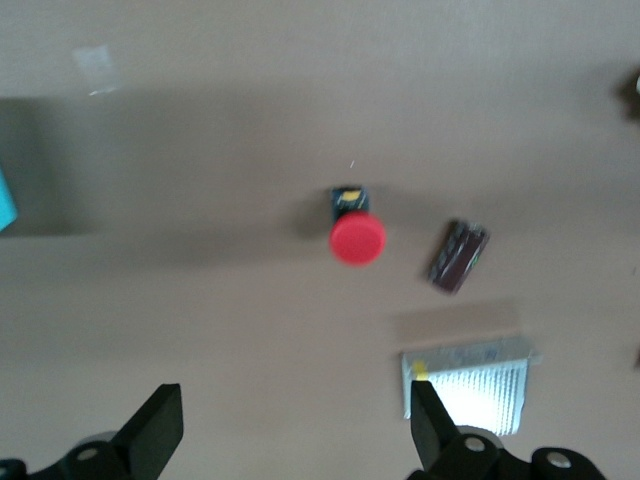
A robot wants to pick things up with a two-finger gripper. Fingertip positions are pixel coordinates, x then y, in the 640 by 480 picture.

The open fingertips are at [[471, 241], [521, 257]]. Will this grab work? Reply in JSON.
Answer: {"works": false, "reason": "finger_hits_object"}

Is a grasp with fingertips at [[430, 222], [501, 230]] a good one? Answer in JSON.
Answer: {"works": true}

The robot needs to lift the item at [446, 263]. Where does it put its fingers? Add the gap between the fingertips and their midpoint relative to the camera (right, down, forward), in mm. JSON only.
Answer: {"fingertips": [[427, 289], [482, 213]], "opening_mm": 86, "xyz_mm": [119, 8, 352]}

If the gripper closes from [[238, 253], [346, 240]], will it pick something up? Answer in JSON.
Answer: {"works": false, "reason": "finger_hits_object"}

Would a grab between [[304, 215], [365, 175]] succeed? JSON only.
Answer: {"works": false, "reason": "slips"}

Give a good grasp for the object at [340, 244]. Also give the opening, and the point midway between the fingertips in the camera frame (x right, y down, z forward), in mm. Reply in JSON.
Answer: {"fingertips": [[314, 236], [390, 213]], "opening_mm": 60, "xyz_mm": [22, -14, 292]}

